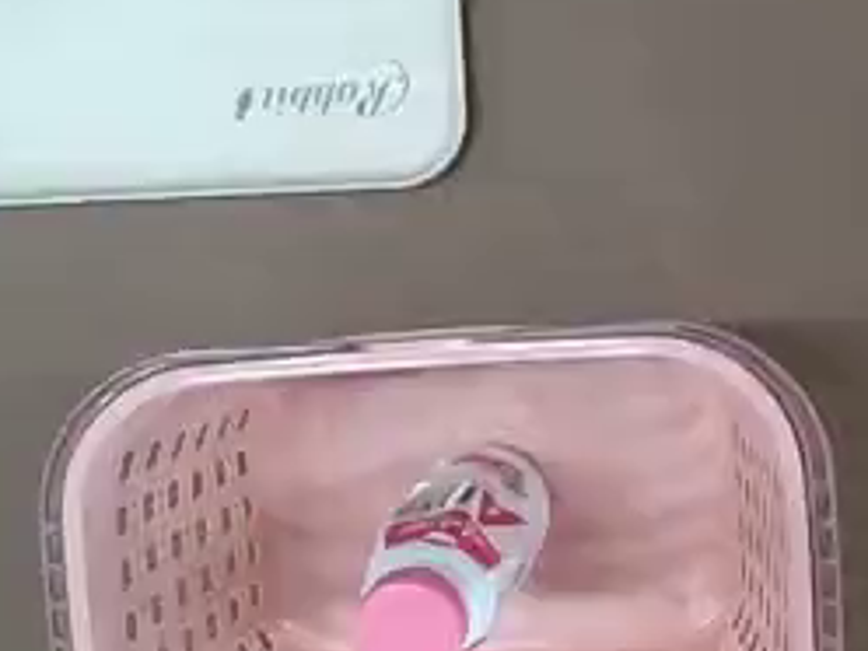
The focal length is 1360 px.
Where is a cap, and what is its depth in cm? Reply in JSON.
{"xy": [411, 635], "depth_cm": 47.6}
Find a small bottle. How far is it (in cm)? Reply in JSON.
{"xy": [460, 544], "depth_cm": 51.8}
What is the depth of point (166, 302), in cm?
67.9
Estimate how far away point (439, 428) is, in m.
0.673
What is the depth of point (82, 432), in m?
0.508
